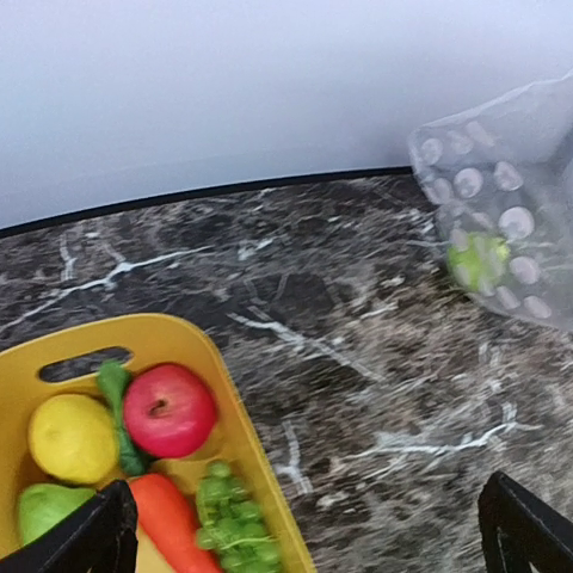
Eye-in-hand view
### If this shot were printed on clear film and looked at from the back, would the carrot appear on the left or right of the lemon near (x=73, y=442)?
left

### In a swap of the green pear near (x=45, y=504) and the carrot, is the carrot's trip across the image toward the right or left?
left

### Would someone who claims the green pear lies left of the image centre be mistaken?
no

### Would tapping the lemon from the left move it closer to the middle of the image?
yes

